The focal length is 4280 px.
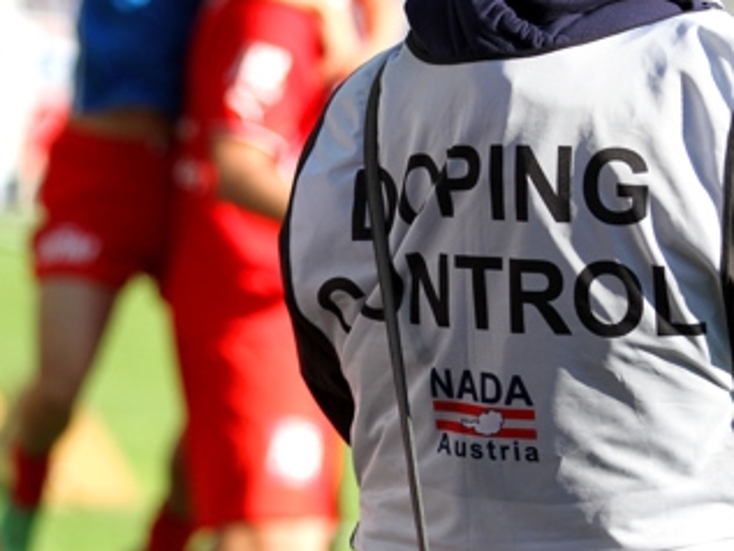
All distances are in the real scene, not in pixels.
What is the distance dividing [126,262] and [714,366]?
5.68m

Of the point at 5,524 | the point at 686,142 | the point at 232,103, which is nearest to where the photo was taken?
the point at 686,142

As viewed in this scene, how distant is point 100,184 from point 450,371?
542cm

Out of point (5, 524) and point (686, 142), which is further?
point (5, 524)

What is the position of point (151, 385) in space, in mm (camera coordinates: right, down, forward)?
(-1227, 627, 24411)

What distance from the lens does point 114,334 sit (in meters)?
29.0

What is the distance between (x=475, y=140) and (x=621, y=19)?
0.64 ft

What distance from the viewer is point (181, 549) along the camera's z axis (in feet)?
34.3

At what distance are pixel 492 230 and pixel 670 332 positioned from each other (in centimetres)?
22

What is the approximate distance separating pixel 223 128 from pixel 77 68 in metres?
1.11

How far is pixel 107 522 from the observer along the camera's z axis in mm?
16430

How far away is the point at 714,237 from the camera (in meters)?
4.19

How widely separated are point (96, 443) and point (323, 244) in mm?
12861

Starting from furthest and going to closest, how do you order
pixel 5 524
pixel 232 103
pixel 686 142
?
1. pixel 5 524
2. pixel 232 103
3. pixel 686 142

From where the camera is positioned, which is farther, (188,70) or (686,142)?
(188,70)

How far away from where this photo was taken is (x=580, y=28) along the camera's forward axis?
4353mm

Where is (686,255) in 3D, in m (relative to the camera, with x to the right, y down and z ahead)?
(0.32, -0.02, 4.23)

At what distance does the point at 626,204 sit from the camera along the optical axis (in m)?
4.25

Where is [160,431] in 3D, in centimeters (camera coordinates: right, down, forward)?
(-101, 77, 2098)

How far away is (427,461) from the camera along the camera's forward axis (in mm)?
4575

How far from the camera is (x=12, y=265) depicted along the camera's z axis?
38.1 metres

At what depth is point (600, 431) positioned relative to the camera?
14.3 feet

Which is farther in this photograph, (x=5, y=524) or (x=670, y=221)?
(x=5, y=524)
